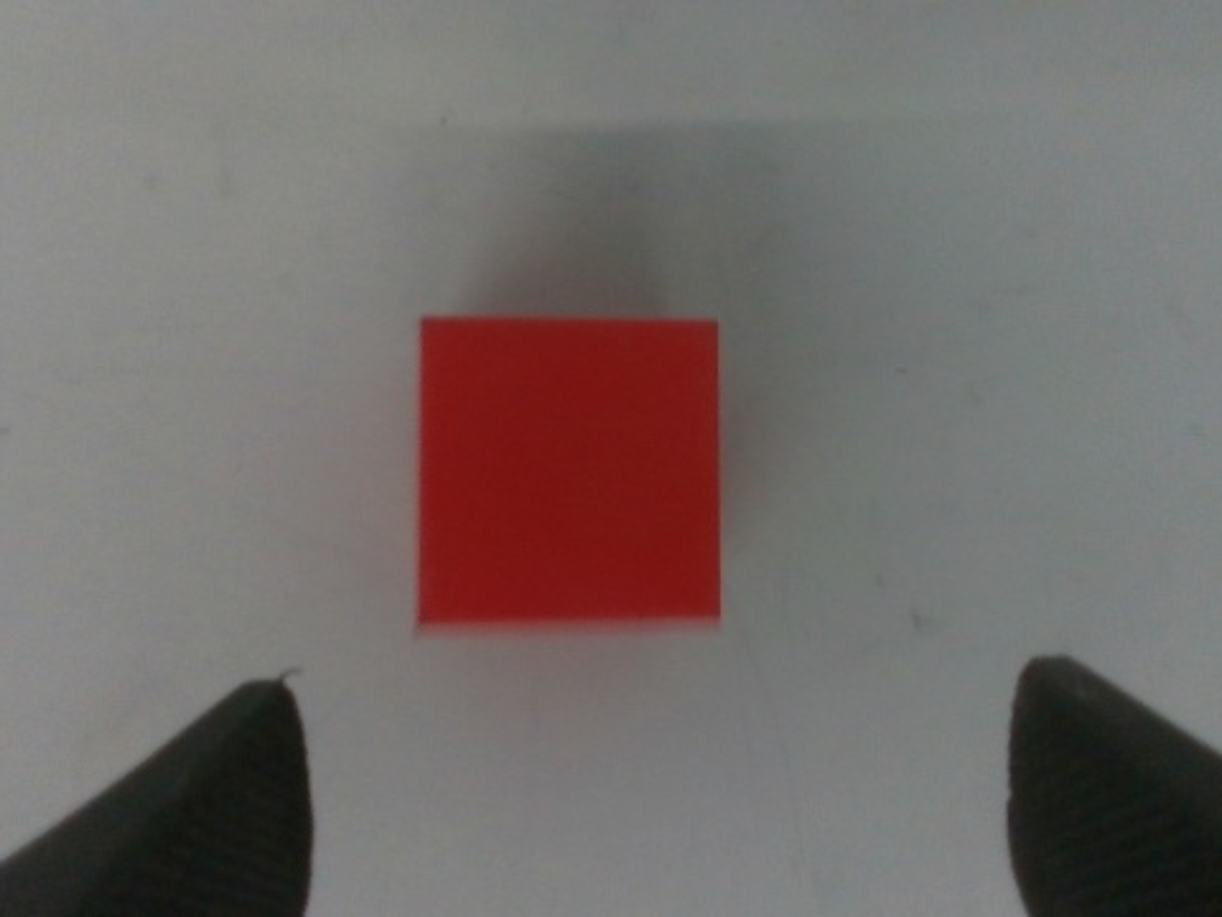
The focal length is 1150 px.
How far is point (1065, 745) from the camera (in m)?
0.104
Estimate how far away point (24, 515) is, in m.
0.229
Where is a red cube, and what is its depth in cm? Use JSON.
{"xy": [566, 487], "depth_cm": 19.0}
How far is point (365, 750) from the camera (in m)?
0.235
